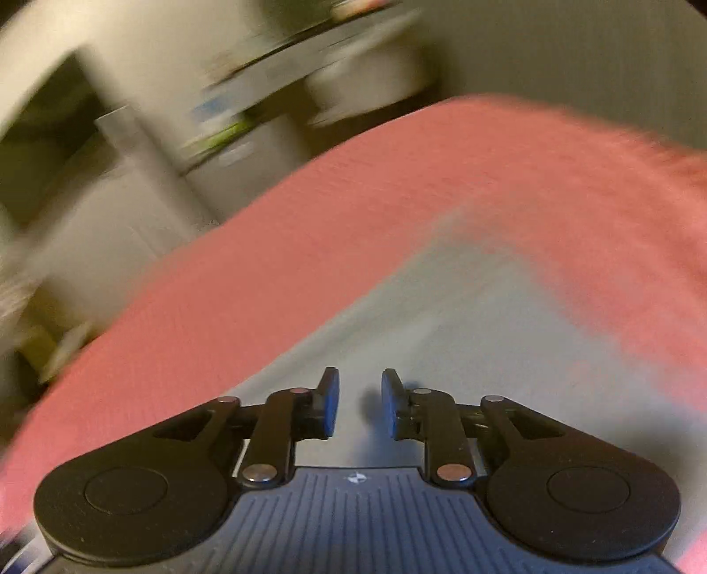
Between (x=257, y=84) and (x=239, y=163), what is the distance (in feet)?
1.13

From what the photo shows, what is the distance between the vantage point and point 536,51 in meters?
0.72

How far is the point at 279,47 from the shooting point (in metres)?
1.22

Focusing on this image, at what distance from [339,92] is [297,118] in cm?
26.9

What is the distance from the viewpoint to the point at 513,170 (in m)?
0.30

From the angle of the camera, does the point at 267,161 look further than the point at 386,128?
Yes

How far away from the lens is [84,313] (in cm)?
159.8

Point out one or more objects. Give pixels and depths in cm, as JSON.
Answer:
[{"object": "white cabinet", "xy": [133, 186], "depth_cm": 141.1}, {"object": "pants", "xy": [477, 327], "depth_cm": 21.0}, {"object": "bedspread", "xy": [318, 247], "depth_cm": 35.2}]

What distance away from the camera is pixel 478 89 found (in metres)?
1.06

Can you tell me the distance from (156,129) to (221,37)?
560 millimetres

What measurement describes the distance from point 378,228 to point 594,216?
0.21 metres

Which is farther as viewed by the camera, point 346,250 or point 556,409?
point 346,250

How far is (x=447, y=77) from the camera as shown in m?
1.14

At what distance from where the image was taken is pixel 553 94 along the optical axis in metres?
0.78

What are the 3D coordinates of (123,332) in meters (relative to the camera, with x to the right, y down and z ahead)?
(-0.429, 0.055, 0.480)

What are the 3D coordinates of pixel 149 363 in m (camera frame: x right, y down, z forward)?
(-0.283, 0.082, 0.370)

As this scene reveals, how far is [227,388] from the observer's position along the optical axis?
275mm
